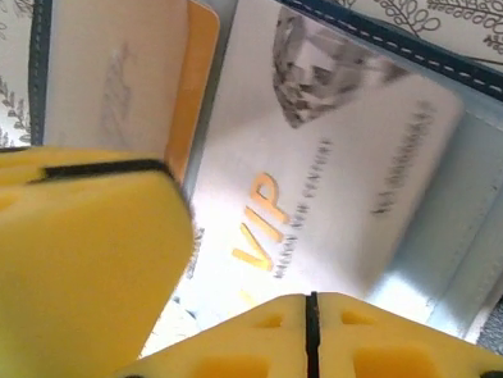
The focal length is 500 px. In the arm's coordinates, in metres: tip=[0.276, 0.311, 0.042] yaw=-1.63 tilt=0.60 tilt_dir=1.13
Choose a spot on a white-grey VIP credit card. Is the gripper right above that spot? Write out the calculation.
White-grey VIP credit card: at (341, 153)
Going straight down, the gripper lands at: (351, 279)
Gap right in the image ≈ -0.003 m
Gap up in the image ≈ 0.028 m
Image right, in the arm's axes = (cos(yaw), sin(yaw)) = (cos(-1.63), sin(-1.63)) = (-0.059, -0.998)
Image up, in the arm's axes = (-sin(yaw), cos(yaw)) = (0.998, -0.059)
Move = gap right × image right + gap up × image up = -0.003 × (-0.059, -0.998) + 0.028 × (0.998, -0.059) = (0.028, 0.001) m
Goal = tip + move = (0.276, 0.311) + (0.028, 0.001) = (0.304, 0.312) m
Length of the move = √(0.028² + 0.001²) = 0.028 m
Lined up (within 0.02 m)? 0.028 ≥ 0.02, so no
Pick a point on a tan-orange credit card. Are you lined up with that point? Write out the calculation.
Tan-orange credit card: at (124, 69)
Going straight down, the gripper lands at: (351, 279)
Gap right in the image ≈ -0.072 m
Gap up in the image ≈ 0.041 m
Image right, in the arm's axes = (cos(yaw), sin(yaw)) = (cos(-1.63), sin(-1.63)) = (-0.059, -0.998)
Image up, in the arm's axes = (-sin(yaw), cos(yaw)) = (0.998, -0.059)
Move = gap right × image right + gap up × image up = -0.072 × (-0.059, -0.998) + 0.041 × (0.998, -0.059) = (0.045, 0.069) m
Goal = tip + move = (0.276, 0.311) + (0.045, 0.069) = (0.321, 0.380) m
Length of the move = √(0.045² + 0.069²) = 0.082 m
Lined up (within 0.02 m)? 0.082 ≥ 0.02, so no
